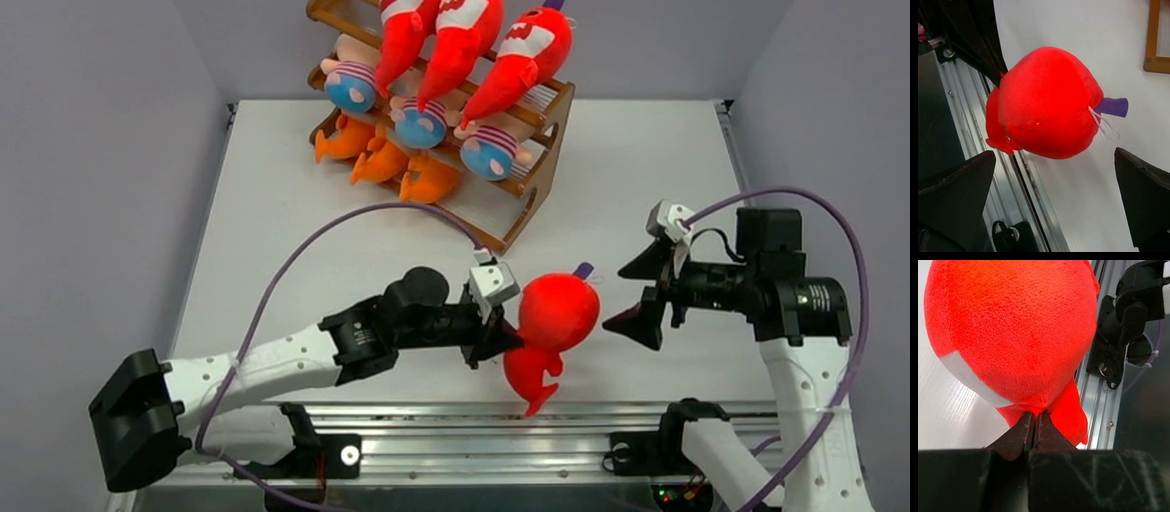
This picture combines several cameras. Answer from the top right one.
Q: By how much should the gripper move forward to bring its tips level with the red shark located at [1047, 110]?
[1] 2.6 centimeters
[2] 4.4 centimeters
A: 2
